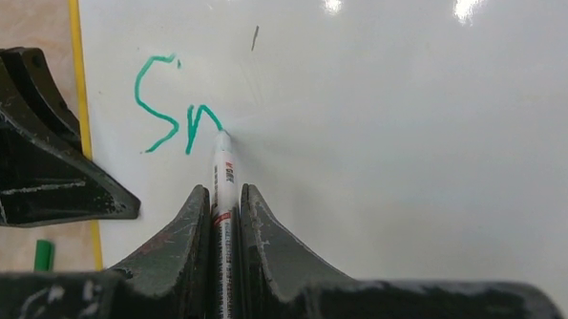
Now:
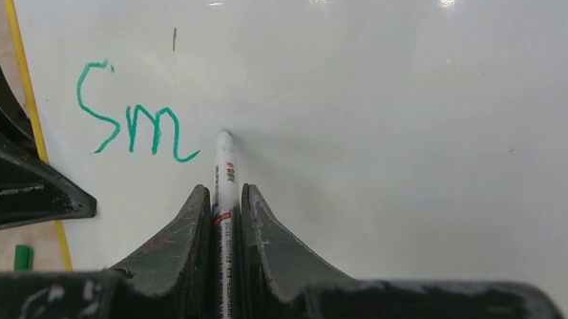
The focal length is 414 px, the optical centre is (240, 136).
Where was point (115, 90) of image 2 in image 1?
[179, 87]
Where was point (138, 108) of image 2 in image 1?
[202, 108]
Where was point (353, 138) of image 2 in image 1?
[444, 158]
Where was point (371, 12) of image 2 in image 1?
[487, 24]
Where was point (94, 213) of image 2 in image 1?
[136, 215]
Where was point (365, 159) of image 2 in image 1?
[454, 180]
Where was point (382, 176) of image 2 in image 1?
[470, 200]
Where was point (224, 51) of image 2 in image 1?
[310, 54]
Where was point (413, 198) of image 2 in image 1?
[503, 225]
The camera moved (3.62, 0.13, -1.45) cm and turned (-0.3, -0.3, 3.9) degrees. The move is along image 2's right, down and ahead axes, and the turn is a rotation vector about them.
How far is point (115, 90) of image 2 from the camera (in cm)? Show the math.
In image 1: (179, 87)
Lens distortion: small
With the camera's turn undone = (179, 87) rotated by (0.3, 0.3, -3.9) degrees = (178, 89)
Shift in x = 178 - 115 = 63 px
Pixels from centre = 178 - 240 = -62 px
Depth = (focal length * move right - pixels from centre * move ahead) / shift = (414 * 3.62 - (-62) * (-1.45)) / 63 = (1498.68 - 89.9) / 63 = 1408.78 / 63 = 22.4 cm
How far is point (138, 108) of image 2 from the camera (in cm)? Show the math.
In image 1: (202, 108)
Lens distortion: small
With the camera's turn undone = (202, 108) rotated by (0.3, 0.3, -3.9) degrees = (202, 108)
Shift in x = 202 - 138 = 64 px
Pixels from centre = 202 - 240 = -38 px
Depth = (focal length * move right - pixels from centre * move ahead) / shift = (414 * 3.62 - (-38) * (-1.45)) / 64 = (1498.68 - 55.1) / 64 = 1443.58 / 64 = 22.6 cm
